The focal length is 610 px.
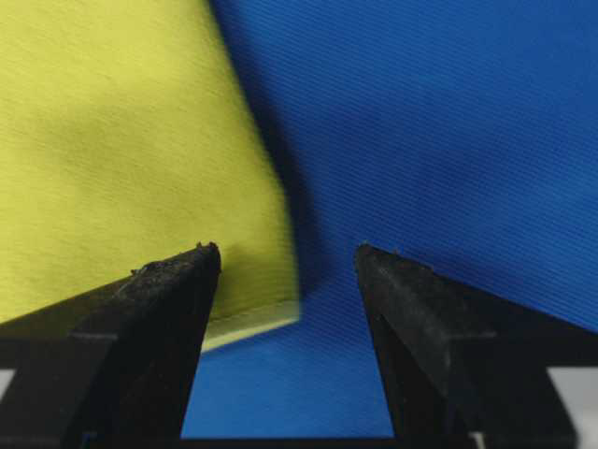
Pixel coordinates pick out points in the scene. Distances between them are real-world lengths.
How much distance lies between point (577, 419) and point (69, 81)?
0.156m

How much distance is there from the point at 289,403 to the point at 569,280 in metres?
0.092

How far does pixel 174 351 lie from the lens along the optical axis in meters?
0.122

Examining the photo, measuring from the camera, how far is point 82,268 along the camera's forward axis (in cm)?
16.8

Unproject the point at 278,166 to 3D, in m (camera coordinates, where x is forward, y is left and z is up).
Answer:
(0.187, 0.005, 0.020)

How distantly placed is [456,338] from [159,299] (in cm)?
4.9

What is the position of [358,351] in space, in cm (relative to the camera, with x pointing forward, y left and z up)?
(18.2, -1.9, -3.5)

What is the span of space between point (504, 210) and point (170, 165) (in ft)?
0.326

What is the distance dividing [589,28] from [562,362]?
0.456ft

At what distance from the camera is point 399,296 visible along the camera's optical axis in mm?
119

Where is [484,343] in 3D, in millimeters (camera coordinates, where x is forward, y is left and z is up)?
(87, -27, -16)

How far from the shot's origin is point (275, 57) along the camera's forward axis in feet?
0.615

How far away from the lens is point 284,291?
0.166 metres

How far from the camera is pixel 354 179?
0.606 feet

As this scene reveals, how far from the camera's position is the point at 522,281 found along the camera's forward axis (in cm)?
18.2

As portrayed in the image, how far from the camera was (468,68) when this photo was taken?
18.2cm

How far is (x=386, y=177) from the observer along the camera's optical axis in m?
0.184

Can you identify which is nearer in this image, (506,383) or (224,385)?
(506,383)

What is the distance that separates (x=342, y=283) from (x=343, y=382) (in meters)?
0.030

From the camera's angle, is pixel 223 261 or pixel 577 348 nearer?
pixel 577 348

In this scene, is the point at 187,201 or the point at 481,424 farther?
the point at 187,201
